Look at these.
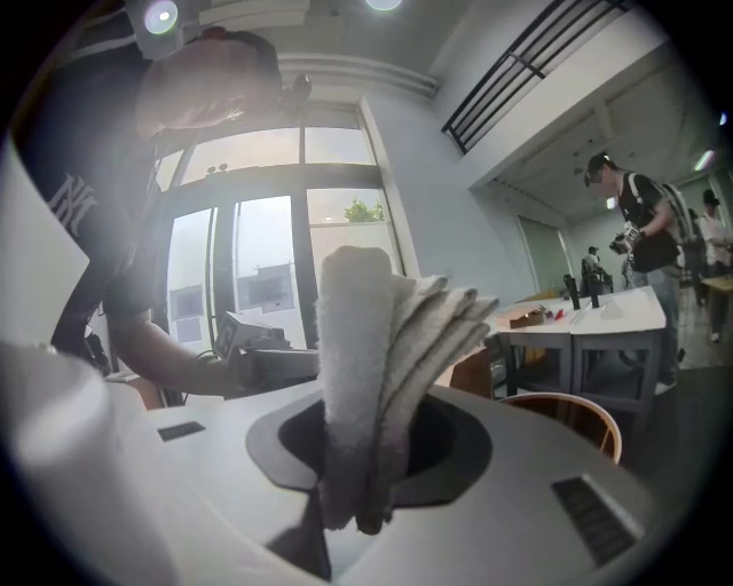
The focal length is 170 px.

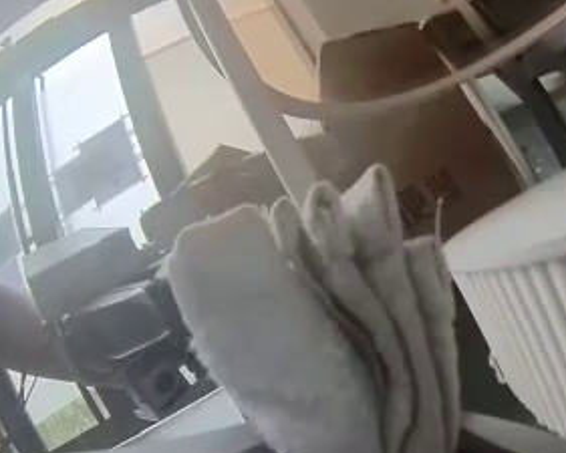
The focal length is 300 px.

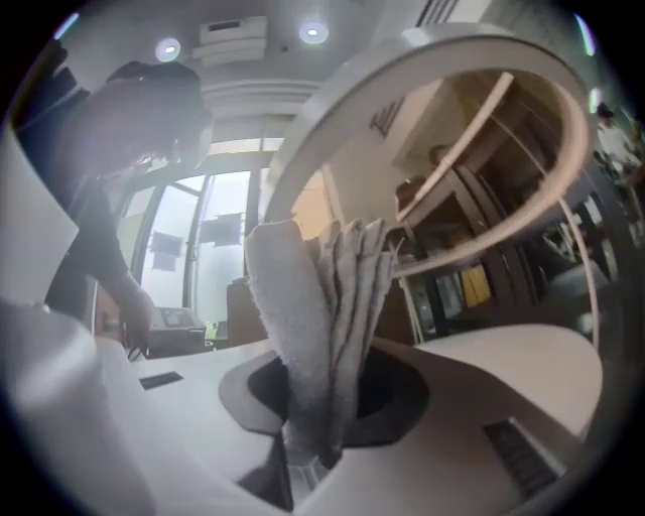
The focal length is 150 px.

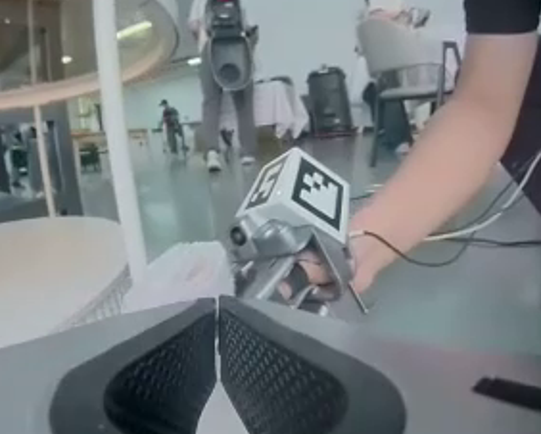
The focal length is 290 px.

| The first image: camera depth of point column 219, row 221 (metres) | 1.34 |
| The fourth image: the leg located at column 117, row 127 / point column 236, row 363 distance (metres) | 0.12 |
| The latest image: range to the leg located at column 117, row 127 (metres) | 0.13 |
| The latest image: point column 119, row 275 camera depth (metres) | 0.25 |
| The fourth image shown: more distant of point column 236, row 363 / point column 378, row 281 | point column 378, row 281 |
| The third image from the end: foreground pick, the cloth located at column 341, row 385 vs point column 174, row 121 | cloth located at column 341, row 385 |
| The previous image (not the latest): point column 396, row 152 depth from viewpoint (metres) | 2.06 |
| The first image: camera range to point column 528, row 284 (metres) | 2.09 |
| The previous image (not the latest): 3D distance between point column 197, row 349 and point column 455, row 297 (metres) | 1.96 |
